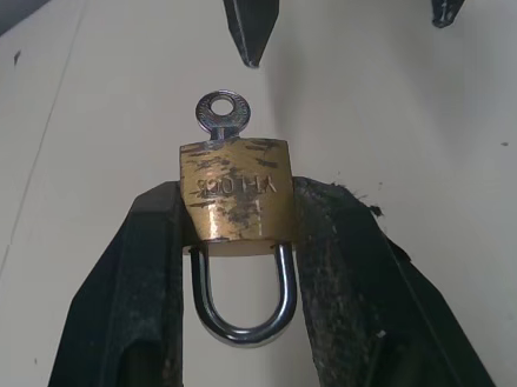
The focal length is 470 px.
So how far away from us is the brass padlock at [237, 180] in this picture?
Answer: About 93 mm from the camera.
How wide should I open the fingers to get around the brass padlock at [237, 180]?
Answer: 20 mm
